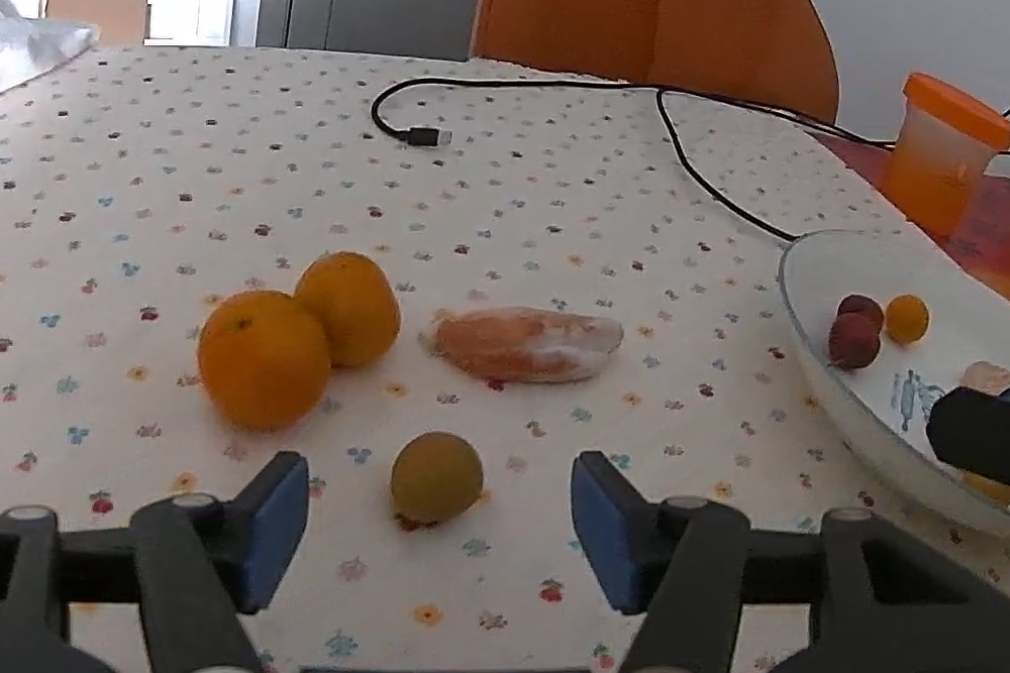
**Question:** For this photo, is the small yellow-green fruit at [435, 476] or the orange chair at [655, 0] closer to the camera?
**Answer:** That would be the small yellow-green fruit.

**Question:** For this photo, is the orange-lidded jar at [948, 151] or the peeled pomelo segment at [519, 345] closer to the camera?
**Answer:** That would be the peeled pomelo segment.

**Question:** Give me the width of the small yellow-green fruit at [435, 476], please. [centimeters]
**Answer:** Maybe 3 cm.

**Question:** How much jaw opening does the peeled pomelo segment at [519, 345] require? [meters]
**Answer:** Close to 0.03 m.

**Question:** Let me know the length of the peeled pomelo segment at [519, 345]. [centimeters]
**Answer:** Somewhere around 7 cm.

